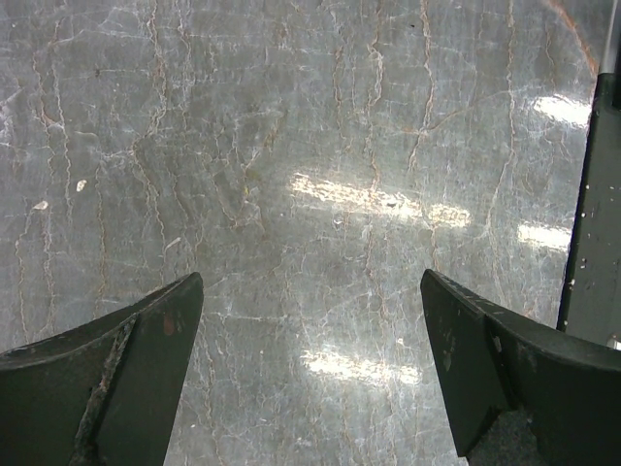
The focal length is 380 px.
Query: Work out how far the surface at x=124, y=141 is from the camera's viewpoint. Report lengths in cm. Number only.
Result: 24.1
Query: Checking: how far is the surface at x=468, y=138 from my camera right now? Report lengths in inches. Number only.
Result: 11.1
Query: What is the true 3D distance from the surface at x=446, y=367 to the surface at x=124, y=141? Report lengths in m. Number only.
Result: 0.227
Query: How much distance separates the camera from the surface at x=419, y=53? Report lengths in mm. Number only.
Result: 277
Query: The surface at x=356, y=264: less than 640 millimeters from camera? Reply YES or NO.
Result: YES
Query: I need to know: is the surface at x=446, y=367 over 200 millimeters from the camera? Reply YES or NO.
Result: NO
